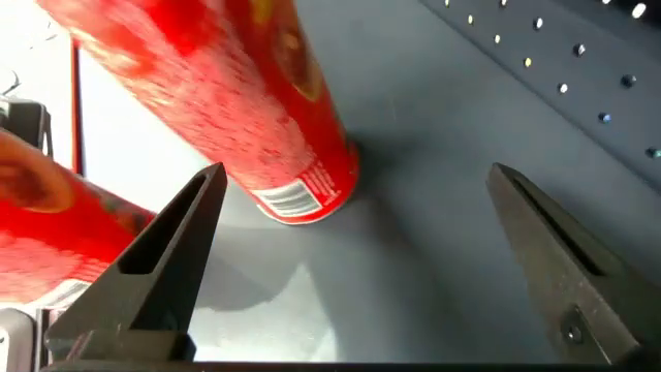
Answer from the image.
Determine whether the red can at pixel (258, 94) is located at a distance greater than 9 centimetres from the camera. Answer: Yes.
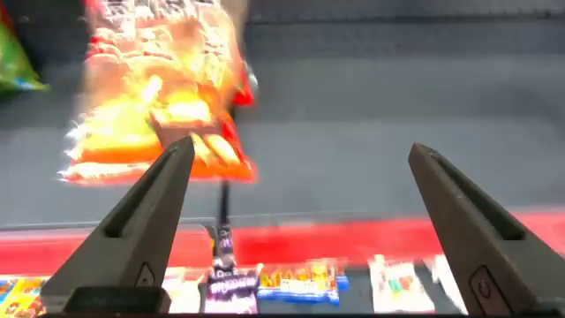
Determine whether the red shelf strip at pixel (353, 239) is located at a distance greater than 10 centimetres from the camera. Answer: Yes.
